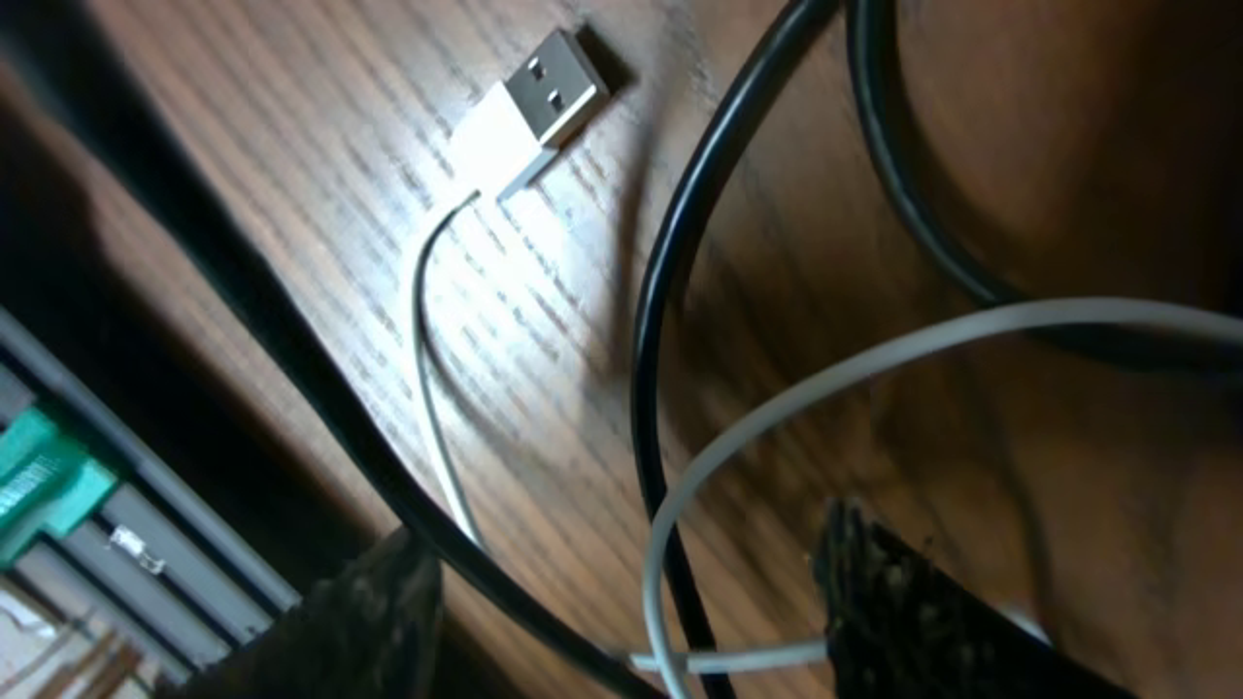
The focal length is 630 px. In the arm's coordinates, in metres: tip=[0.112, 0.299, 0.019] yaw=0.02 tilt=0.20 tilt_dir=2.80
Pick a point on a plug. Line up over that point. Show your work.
Plug: at (533, 109)
Going straight down, the gripper lands at: (644, 475)
Gap right in the picture ≈ -0.020 m
Gap up in the picture ≈ 0.066 m
Picture right, in the arm's axes = (cos(yaw), sin(yaw)) = (cos(0.02), sin(0.02)) = (1.000, 0.020)
Picture up, in the arm's axes = (-sin(yaw), cos(yaw)) = (-0.020, 1.000)
Move = gap right × picture right + gap up × picture up = -0.020 × (1.000, 0.020) + 0.066 × (-0.020, 1.000) = (-0.021, 0.066) m
Goal = tip + move = (0.112, 0.299) + (-0.021, 0.066) = (0.091, 0.365) m
Distance to move = √((-0.021)² + 0.066²) = 0.069 m
Lined up to begin with (within 0.02 m)? 0.069 ≥ 0.02, so no
